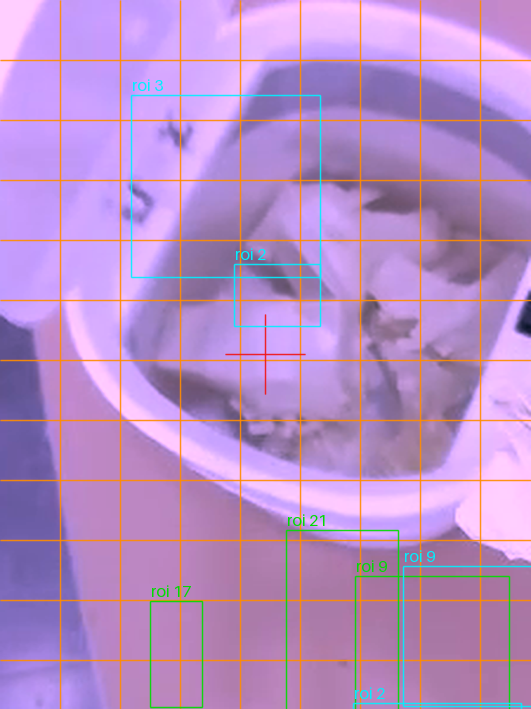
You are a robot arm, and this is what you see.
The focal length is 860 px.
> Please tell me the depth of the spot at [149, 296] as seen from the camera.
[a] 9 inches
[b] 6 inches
a
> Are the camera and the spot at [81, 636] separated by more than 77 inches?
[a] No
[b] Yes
a
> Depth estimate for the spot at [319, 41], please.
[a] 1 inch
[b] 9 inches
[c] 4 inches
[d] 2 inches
b
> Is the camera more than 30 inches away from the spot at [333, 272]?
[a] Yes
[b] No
b
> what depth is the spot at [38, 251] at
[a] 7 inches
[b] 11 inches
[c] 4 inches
a
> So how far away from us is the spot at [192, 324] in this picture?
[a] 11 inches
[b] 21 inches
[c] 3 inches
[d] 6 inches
a
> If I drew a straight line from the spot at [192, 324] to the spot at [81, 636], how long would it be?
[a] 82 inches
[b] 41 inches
b
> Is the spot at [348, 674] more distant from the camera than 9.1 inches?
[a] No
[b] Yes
b
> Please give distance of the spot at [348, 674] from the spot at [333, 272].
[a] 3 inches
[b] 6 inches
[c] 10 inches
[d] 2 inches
b
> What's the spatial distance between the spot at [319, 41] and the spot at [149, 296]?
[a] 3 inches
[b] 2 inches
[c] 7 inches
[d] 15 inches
a
